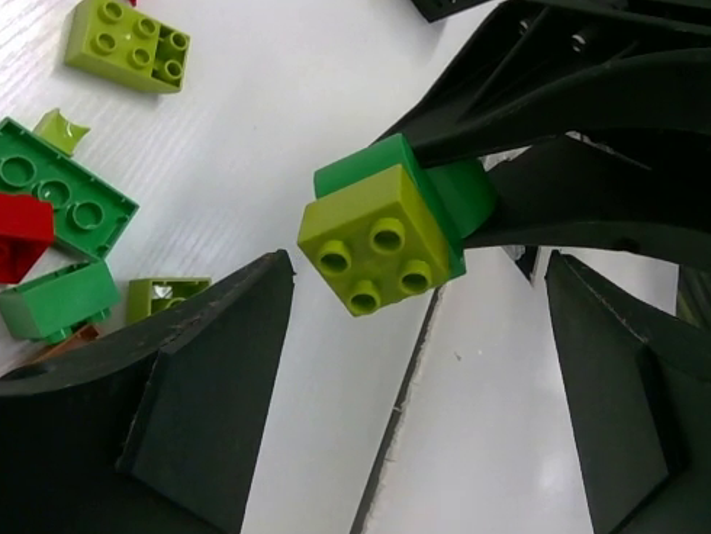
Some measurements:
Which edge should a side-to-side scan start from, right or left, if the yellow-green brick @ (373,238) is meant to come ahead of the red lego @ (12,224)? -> right
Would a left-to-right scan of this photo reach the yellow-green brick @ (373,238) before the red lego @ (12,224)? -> no
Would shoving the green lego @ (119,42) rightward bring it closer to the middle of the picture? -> yes
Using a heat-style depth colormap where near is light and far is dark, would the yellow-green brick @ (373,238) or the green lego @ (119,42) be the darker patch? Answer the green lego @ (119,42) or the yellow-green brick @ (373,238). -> the green lego
